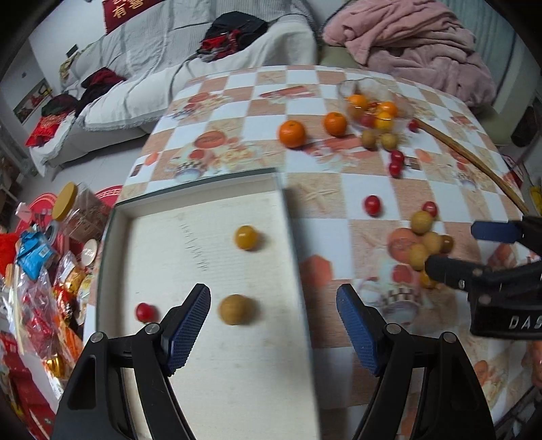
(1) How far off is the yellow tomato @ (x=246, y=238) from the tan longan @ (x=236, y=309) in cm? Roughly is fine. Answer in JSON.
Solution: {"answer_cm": 6}
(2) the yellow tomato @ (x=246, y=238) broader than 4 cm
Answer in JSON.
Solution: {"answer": false}
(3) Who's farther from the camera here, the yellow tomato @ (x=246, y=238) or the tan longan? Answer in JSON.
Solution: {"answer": "yellow tomato"}
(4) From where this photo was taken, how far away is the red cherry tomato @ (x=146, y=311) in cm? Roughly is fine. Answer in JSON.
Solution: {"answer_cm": 17}
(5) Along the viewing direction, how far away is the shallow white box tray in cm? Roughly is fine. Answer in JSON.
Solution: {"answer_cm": 15}
